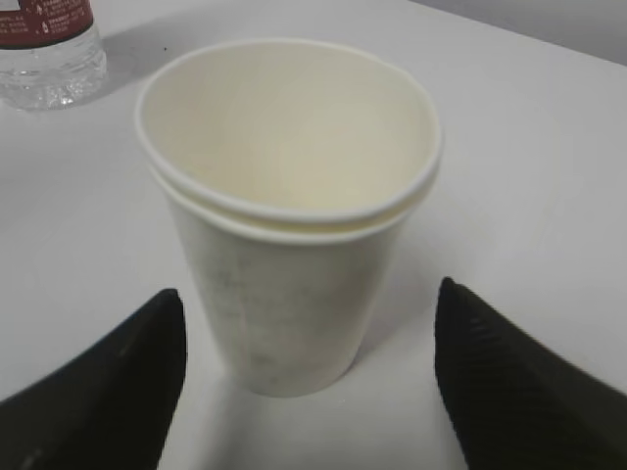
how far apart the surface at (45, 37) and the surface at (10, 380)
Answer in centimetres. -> 17.0 cm.
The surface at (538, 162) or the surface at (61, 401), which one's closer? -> The surface at (61, 401).
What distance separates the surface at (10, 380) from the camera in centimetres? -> 15.3 cm.
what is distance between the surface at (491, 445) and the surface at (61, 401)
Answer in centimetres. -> 7.5 cm.
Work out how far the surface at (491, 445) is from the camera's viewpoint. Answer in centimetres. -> 9.2 cm.
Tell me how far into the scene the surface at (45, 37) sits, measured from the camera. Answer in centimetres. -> 24.0 cm.
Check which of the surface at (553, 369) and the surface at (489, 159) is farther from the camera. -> The surface at (489, 159).
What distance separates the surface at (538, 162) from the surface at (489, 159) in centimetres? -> 2.5 cm.
